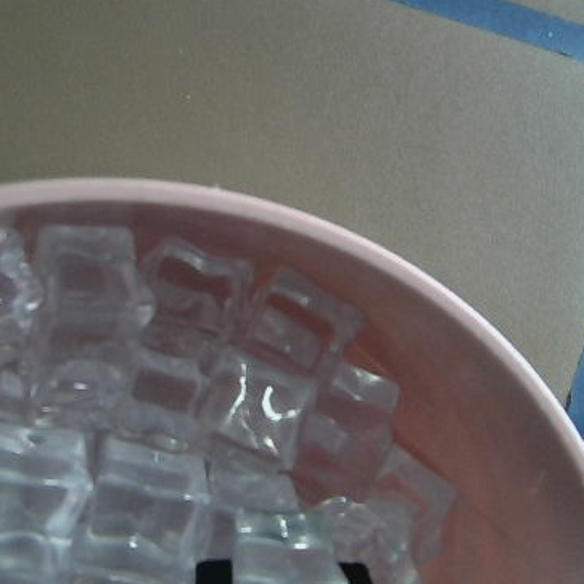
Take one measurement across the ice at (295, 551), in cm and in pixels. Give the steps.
Actual size ≈ 2.0 cm
Endpoints: (234, 551), (332, 551)
Size in pixels = 332 − 234 = 98 px
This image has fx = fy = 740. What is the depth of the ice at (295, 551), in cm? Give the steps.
Distance from the camera = focal length × actual size / size in pixels = 740 × 2.0 / 98 = 15.1 cm
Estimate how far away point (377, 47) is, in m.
0.21
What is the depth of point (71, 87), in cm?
20.5
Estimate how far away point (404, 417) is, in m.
0.18
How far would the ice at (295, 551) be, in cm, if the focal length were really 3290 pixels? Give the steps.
Distance from the camera = focal length × actual size / size in pixels = 3290 × 2.0 / 98 = 67.1 cm
